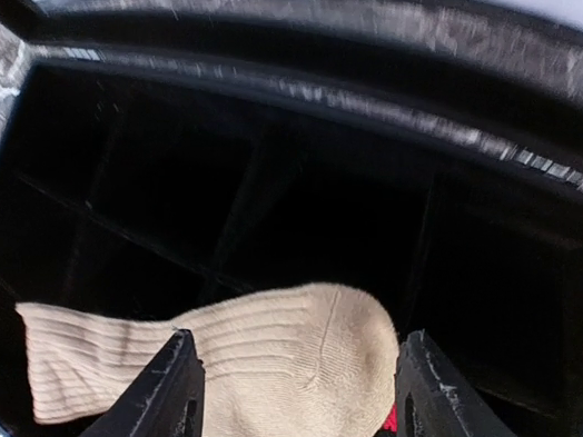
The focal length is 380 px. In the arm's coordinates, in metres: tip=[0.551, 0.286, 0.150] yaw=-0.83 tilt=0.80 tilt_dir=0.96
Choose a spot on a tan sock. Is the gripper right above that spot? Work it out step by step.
Tan sock: pixel (299, 359)
Spot straight below the gripper: (331, 331)
Error right in the image ≈ -0.012 m
Error up in the image ≈ -0.011 m
Image right, in the arm's axes = (cos(yaw), sin(yaw)) = (cos(-0.83), sin(-0.83)) = (0.675, -0.738)
Image up, in the arm's axes = (-sin(yaw), cos(yaw)) = (0.738, 0.675)
Move = error right × image right + error up × image up = -0.012 × (0.675, -0.738) + (-0.011) × (0.738, 0.675) = (-0.016, 0.001) m
Goal = tip + move = (0.551, 0.286) + (-0.016, 0.001) = (0.535, 0.287) m
Length of the move = √((-0.016)² + 0.001²) = 0.016 m
Lined up (within 0.02 m)? 0.016 < 0.02, so yes
